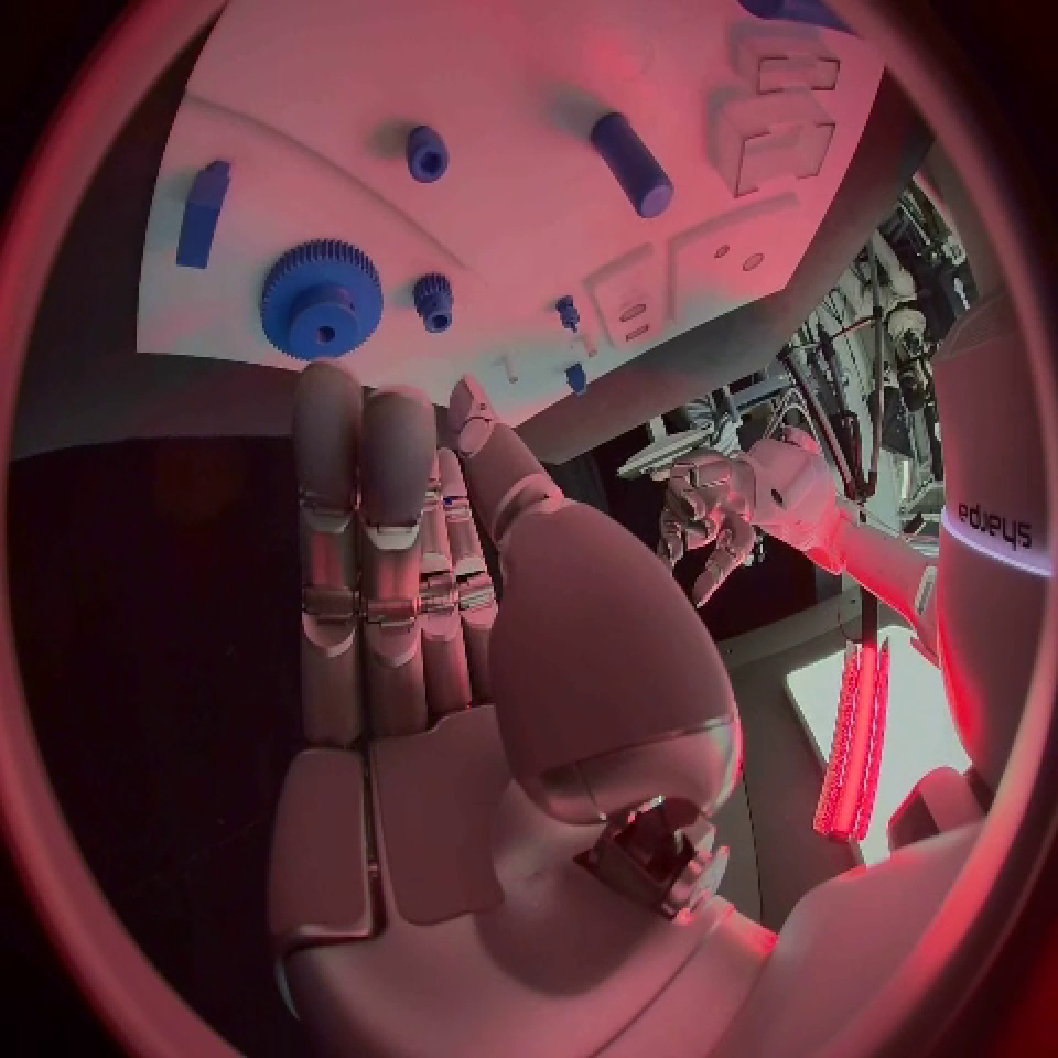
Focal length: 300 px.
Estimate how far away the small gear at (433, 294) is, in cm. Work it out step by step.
Real size ≈ 2.6 cm
Opposite edges: (433, 274), (433, 331)
Size in the image = 331 − 274 = 57 px
Depth = focal length × real size / size in the image = 300 × 2.6 / 57 = 13.7 cm
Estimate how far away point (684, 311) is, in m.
0.24
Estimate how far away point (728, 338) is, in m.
0.33
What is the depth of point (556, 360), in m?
0.27
